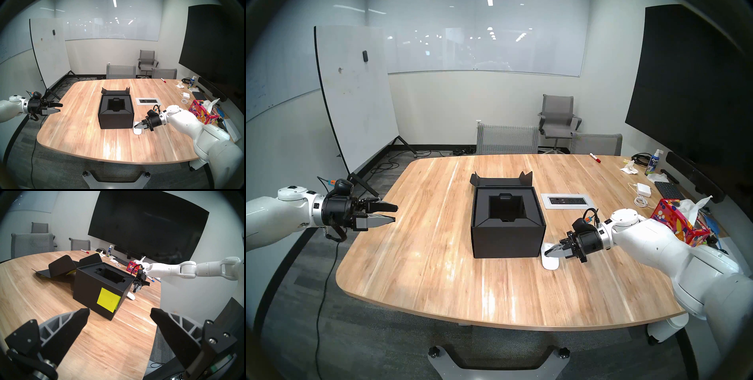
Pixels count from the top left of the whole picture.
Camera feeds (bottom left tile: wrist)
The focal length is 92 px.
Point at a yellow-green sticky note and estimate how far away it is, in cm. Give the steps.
Pixel: (108, 300)
Edge pixels: (98, 295), (117, 305)
Size in pixels = sqrt((117 - 98)^2 + (305 - 295)^2) = 21 px
Real size: about 8.0 cm
Distance = focal length * real size / size in pixels = 92 * 8.0 / 21 = 35.0 cm
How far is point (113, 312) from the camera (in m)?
0.36
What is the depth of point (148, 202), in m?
1.11
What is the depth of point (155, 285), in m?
1.03
